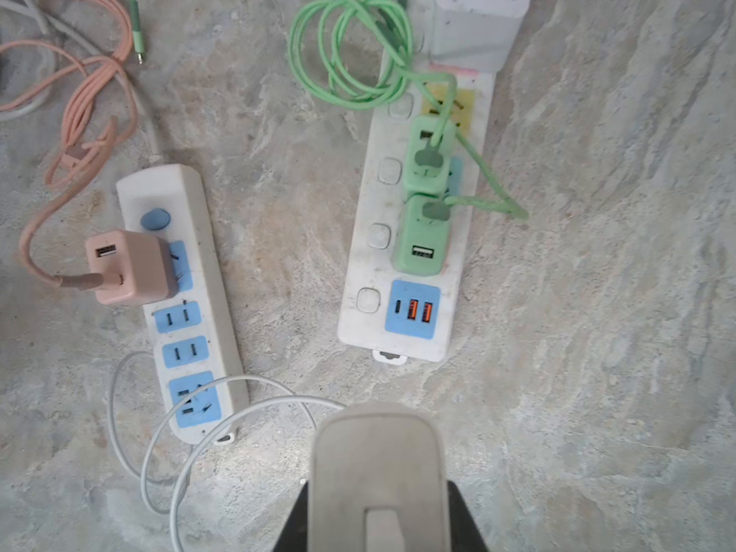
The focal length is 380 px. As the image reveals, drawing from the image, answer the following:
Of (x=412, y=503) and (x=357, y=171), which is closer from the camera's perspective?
(x=412, y=503)

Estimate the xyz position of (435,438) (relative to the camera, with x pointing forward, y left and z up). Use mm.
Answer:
(84, -15, -34)

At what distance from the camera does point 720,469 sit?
0.265 meters

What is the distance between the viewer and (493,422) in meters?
0.284

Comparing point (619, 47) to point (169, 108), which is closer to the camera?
point (619, 47)

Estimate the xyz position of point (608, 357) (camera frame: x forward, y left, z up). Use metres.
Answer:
(0.276, -0.183, -0.058)

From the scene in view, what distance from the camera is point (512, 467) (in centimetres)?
28.3

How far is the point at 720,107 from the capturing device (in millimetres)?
269

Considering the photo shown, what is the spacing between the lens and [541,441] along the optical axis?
0.920ft

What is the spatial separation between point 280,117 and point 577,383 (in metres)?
0.301

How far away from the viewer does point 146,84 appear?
0.320m

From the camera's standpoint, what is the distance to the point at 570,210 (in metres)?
0.280

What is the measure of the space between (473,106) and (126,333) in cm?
31.6

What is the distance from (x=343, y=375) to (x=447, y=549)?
0.230 meters

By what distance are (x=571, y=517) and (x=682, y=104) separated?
0.992ft

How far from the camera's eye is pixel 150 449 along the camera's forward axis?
31.4 cm

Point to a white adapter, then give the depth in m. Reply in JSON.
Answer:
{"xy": [480, 18], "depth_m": 0.211}

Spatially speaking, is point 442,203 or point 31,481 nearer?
point 442,203
